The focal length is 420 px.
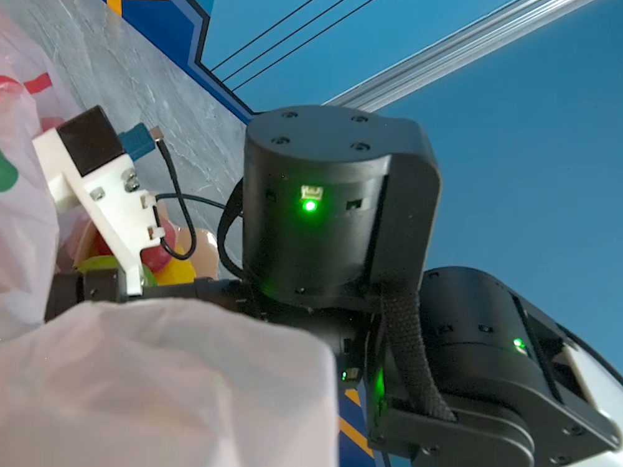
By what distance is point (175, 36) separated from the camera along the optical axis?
2.120 ft

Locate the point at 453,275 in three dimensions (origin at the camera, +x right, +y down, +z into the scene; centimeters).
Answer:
(6.5, 2.0, 22.8)

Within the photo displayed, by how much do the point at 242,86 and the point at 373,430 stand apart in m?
0.725

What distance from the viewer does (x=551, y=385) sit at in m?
0.198

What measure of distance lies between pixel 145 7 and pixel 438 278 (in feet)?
1.874

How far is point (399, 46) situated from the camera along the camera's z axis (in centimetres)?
84.8

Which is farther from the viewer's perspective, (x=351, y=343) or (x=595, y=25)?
(x=595, y=25)

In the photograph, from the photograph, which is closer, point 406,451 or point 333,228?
point 333,228

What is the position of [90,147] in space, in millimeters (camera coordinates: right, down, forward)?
(-108, -40, 187)

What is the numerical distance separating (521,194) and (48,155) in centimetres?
78.1

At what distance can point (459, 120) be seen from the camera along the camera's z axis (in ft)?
2.863

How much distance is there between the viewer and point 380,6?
0.748 m

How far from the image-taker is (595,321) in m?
0.742

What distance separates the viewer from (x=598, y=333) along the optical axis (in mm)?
739

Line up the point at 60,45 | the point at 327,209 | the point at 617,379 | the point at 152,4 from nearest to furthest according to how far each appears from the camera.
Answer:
the point at 327,209, the point at 617,379, the point at 60,45, the point at 152,4

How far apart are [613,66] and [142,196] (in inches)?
32.95

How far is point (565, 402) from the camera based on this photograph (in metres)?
0.191

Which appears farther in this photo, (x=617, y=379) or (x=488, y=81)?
(x=488, y=81)

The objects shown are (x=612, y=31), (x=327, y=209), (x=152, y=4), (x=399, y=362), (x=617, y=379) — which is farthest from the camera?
(x=612, y=31)

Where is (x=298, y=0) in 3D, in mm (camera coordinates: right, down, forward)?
(-29, -334, 678)

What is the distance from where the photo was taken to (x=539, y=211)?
0.799m

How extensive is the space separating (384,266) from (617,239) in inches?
28.19

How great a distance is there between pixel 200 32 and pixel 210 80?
0.103 m
